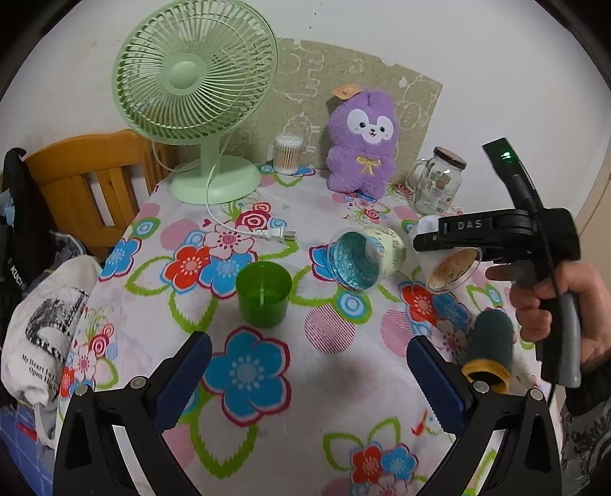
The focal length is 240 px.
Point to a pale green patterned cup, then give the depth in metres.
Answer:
[364,260], 0.280 metres

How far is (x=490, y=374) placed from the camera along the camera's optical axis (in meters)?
0.20

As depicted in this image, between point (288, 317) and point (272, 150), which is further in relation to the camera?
point (272, 150)

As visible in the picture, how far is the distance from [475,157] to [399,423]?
2.144 feet

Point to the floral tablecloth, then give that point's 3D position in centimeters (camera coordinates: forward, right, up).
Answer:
[267,385], at (19.0, -3.6, -10.7)

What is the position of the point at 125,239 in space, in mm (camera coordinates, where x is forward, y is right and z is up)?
(273, -272, 41)

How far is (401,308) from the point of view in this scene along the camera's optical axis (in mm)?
271

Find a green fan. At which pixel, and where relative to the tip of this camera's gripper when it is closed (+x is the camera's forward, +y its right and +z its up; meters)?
(199, 87), offset (0.056, -0.123, 0.238)

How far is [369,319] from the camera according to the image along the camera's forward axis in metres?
0.25

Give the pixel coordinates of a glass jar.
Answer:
(437, 185)

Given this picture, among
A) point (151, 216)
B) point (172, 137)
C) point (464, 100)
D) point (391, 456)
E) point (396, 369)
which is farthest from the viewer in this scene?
point (464, 100)

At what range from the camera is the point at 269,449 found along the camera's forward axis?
0.15 meters

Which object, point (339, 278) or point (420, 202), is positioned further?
point (420, 202)

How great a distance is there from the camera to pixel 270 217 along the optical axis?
0.35m

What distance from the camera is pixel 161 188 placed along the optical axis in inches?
14.45

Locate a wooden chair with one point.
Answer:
(87, 179)

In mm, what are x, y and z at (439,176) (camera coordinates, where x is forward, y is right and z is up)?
(375, 253, 172)

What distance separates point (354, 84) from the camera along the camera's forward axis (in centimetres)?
35.9

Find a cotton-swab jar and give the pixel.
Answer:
(288,152)

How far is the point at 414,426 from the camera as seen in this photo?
6.84 inches

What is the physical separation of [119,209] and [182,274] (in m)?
0.45

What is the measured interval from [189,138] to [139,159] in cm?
25.7

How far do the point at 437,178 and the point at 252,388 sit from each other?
450 mm
